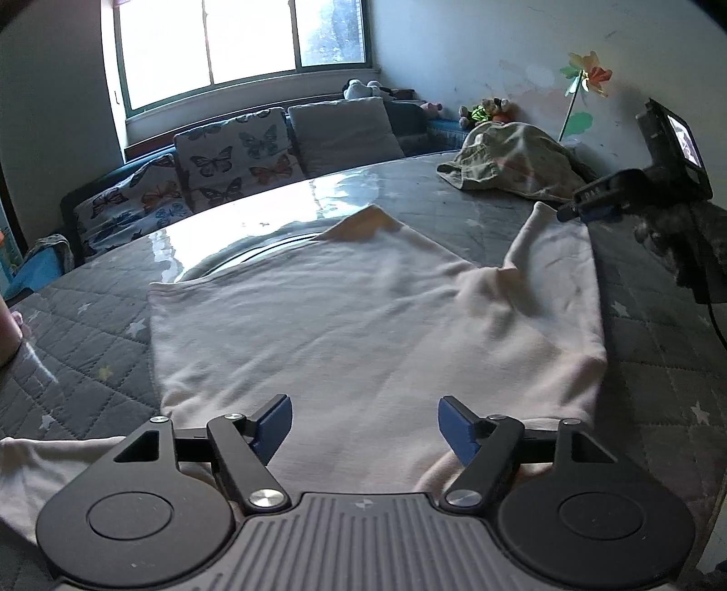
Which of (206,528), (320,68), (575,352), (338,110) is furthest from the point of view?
(320,68)

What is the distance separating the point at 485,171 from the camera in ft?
1.574

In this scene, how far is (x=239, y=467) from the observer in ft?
0.229

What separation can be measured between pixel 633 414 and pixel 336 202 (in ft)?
1.443

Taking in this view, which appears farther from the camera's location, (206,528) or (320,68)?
(320,68)

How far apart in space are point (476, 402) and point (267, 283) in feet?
0.712

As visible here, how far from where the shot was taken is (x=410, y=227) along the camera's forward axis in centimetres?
36.0

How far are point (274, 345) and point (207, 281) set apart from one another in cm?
13.4

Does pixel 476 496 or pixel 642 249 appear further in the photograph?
pixel 642 249

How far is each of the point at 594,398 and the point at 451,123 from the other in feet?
7.147

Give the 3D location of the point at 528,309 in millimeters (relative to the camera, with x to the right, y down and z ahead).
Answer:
(128, -7, 243)

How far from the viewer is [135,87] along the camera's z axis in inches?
62.72

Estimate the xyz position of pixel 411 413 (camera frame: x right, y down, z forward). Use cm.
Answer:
(2.7, 5.4, 18.6)

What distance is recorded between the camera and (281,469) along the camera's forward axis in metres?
0.160

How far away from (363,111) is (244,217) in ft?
5.480

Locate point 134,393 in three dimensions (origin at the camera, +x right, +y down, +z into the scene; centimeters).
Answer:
(-17.7, 5.8, 21.1)

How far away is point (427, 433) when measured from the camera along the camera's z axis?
176 millimetres

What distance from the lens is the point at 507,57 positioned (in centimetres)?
137.0

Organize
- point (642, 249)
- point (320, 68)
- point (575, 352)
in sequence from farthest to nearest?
point (320, 68) > point (642, 249) > point (575, 352)

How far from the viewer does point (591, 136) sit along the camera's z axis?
1.166m

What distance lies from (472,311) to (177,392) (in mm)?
221

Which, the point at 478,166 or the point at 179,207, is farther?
the point at 179,207

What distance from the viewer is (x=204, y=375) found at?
0.223 metres
